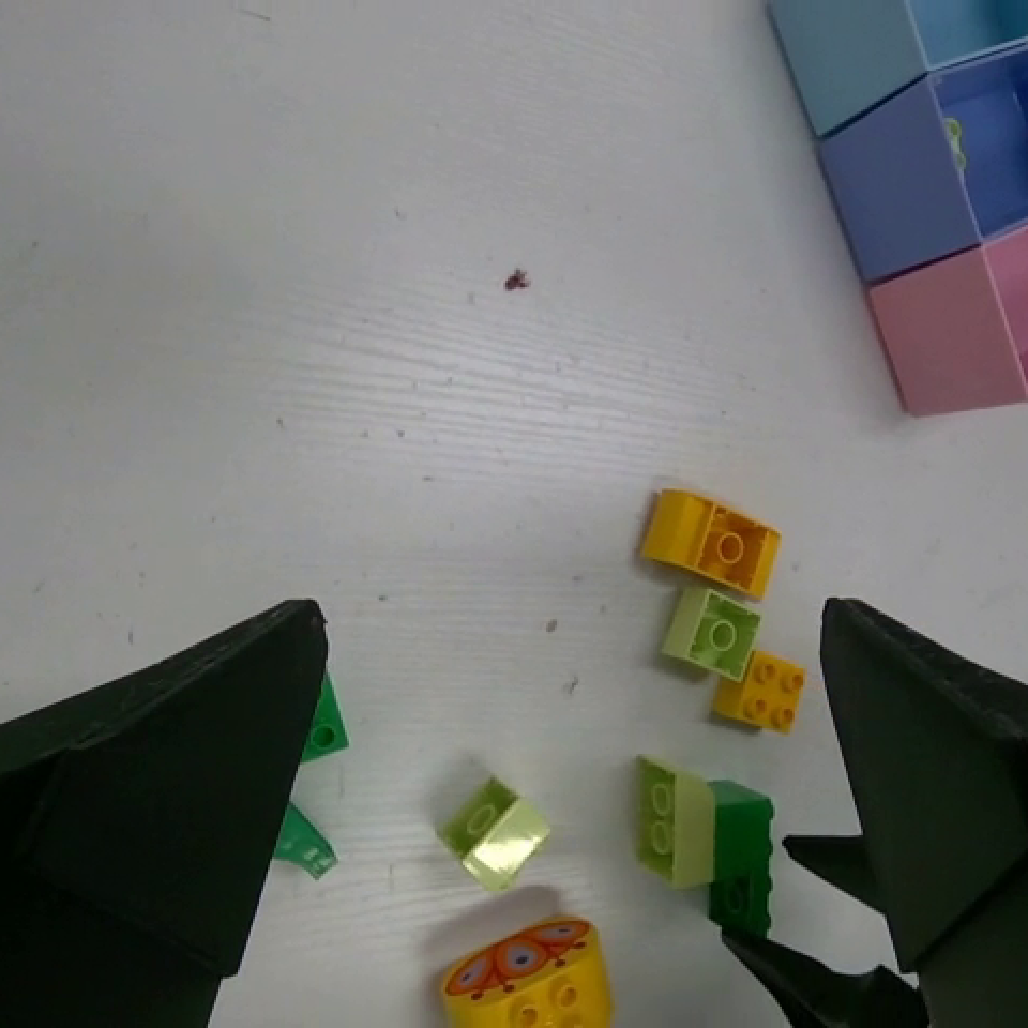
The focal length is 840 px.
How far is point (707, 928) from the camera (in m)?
0.38
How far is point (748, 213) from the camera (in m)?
0.39
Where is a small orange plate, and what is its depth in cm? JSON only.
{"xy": [763, 690], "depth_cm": 37.1}
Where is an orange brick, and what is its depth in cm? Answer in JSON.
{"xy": [712, 542], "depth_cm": 35.9}
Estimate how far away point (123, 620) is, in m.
0.28
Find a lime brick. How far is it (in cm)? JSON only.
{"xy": [712, 630], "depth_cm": 35.6}
